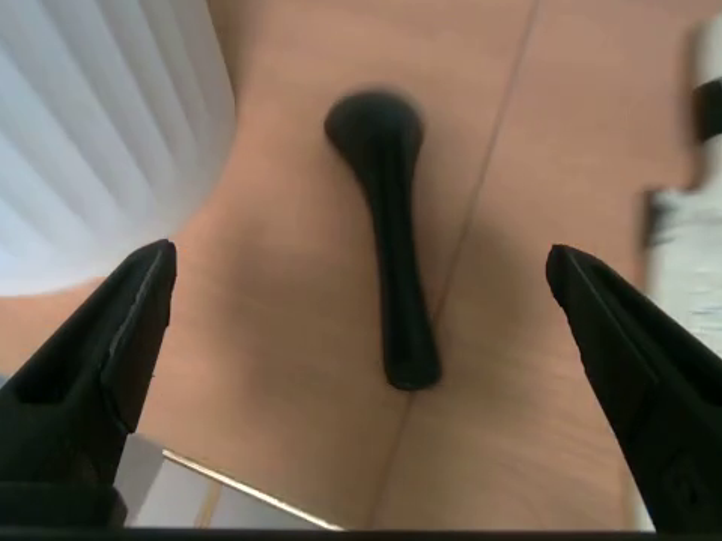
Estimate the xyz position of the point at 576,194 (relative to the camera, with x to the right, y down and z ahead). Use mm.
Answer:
(113, -40, 265)

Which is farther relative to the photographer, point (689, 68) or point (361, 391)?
point (689, 68)

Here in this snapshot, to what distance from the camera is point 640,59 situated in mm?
322

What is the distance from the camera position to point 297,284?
229 mm

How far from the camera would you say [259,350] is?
21.2 centimetres

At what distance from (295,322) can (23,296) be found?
0.128 m

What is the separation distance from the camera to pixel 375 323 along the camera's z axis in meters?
0.222

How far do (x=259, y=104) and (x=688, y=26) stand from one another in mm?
293

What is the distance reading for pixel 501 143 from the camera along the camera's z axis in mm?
280

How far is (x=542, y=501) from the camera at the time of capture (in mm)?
193

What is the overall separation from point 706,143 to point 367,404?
0.764 feet

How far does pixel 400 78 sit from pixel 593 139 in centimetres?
11.6

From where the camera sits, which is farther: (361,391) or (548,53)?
(548,53)

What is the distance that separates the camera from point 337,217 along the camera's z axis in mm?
248

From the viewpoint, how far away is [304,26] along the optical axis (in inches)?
12.44

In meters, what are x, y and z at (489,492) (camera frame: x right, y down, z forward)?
(0.050, 0.086, 0.193)

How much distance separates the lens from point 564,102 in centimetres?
29.9

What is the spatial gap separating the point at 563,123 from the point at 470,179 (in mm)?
74

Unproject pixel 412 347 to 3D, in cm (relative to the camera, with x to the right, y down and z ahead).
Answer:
(2.2, 3.3, 21.0)

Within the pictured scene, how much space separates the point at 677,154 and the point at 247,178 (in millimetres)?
239

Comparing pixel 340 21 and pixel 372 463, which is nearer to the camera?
pixel 372 463
